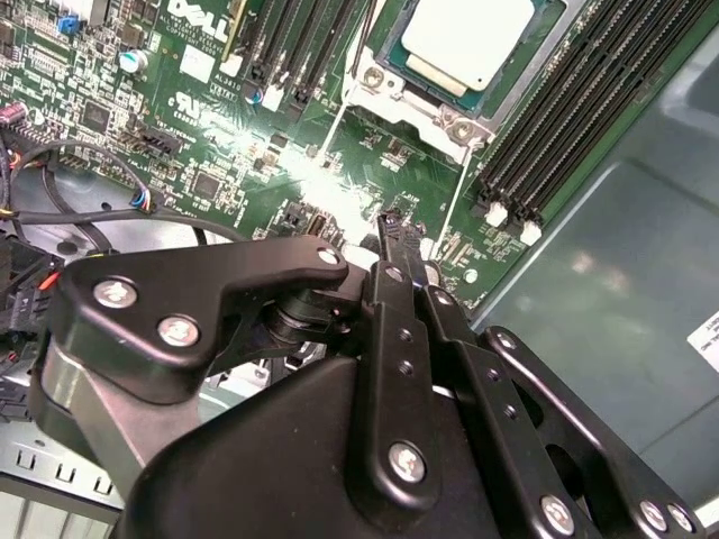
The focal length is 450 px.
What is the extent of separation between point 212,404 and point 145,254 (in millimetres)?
123

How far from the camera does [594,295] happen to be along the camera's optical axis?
0.18 meters

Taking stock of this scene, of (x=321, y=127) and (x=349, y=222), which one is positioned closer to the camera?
(x=321, y=127)

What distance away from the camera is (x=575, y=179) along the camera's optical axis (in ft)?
0.70

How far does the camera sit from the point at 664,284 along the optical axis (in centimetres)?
15.4

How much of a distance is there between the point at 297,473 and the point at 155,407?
0.03m

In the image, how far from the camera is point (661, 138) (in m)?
0.18

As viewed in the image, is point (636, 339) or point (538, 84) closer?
point (636, 339)

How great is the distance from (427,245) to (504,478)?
0.17 meters

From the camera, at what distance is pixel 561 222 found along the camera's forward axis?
8.74 inches

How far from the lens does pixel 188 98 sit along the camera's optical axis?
204 mm

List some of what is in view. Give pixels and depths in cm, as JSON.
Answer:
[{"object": "green board", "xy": [260, 168], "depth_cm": 21.9}]

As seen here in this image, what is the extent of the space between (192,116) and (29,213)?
9.5 centimetres

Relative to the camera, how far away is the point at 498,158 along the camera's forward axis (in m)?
0.21

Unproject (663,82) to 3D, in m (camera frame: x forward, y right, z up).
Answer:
(0.193, 0.134, 0.080)

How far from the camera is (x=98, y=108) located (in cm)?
20.7

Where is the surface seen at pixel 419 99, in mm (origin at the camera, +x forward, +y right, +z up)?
(195, 27, 73)

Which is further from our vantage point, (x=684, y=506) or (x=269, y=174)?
(x=269, y=174)
